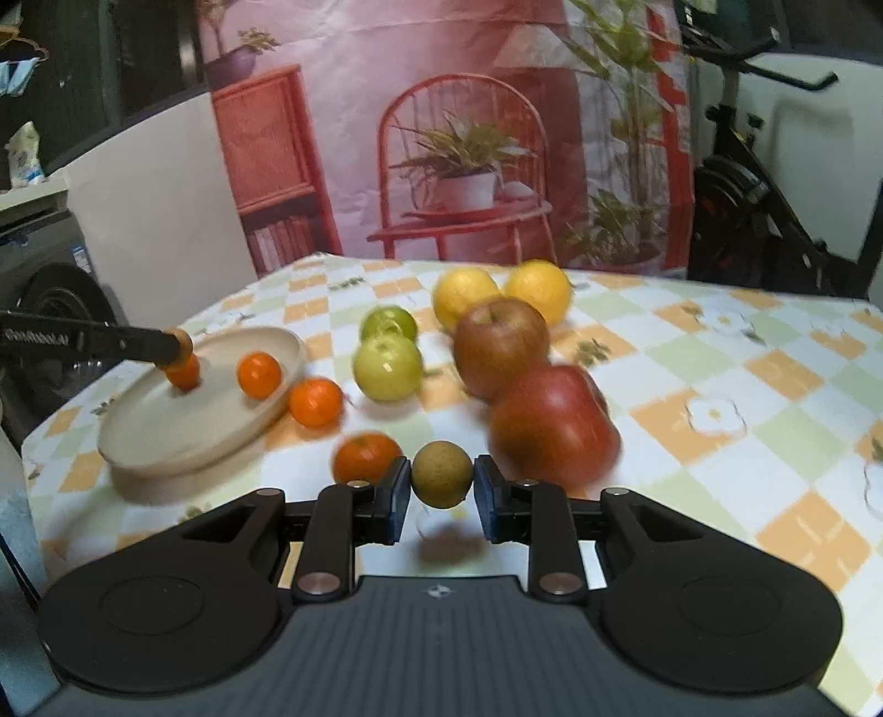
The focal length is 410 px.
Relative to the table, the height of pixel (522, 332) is 5.0 centimeters.
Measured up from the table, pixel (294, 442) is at 0.0 centimeters.
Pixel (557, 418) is 5.2 centimeters above the table.
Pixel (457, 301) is 3.8 centimeters above the table.
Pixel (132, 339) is 10.4 centimeters above the table.
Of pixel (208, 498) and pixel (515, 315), pixel (208, 498) is lower.
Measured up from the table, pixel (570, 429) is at 5.0 centimeters.
